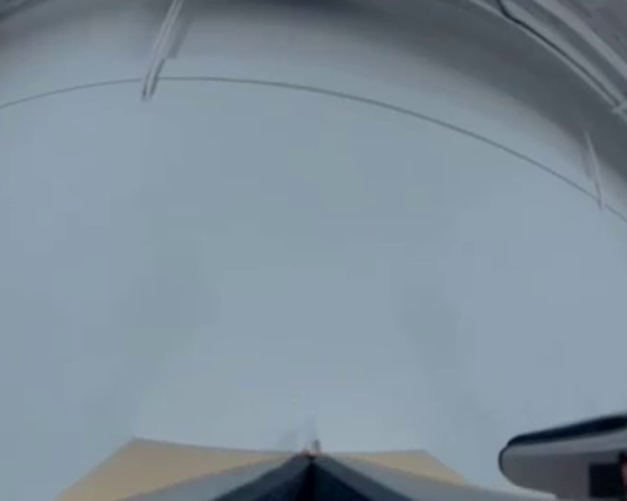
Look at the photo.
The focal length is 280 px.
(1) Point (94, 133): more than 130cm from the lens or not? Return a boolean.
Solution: false
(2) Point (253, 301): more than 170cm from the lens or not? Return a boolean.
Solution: false
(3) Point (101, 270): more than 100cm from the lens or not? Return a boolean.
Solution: false
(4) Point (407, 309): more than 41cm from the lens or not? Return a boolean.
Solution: true
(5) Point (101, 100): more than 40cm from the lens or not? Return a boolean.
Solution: true
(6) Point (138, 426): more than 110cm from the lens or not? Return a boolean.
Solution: false
